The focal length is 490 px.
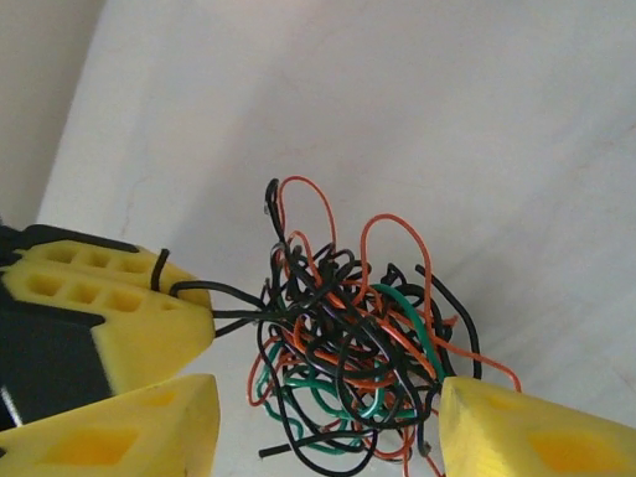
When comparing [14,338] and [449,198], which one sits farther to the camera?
[449,198]

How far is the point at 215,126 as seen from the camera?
0.35 meters

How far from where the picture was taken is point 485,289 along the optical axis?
20.4 centimetres

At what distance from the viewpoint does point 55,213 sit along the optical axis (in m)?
0.53

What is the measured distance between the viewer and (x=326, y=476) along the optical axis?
0.789 feet

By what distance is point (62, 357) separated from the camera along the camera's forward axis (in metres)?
0.14

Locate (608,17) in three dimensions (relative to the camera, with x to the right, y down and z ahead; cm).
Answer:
(11.6, -8.8, 18.8)

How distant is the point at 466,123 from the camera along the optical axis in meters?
0.22

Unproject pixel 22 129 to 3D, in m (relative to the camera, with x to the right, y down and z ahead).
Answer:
(-0.368, -0.136, 0.603)

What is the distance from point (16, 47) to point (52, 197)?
197 millimetres

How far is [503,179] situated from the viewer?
0.21 meters

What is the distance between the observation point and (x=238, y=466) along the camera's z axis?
282 mm

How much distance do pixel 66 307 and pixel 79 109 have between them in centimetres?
46.1

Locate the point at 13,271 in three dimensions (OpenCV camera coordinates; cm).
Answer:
(-9.3, 1.0, 14.9)

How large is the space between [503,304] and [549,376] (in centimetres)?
3.2

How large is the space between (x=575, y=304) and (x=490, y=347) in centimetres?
3.8

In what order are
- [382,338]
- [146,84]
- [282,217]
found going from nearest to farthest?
[382,338]
[282,217]
[146,84]

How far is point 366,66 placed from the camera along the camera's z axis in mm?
268

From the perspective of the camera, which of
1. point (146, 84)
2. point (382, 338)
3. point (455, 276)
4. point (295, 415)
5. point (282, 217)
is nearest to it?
point (382, 338)

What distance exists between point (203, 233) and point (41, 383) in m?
0.20

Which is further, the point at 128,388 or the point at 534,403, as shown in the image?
the point at 128,388

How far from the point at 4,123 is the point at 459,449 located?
2.200ft

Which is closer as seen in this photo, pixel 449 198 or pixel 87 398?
pixel 87 398
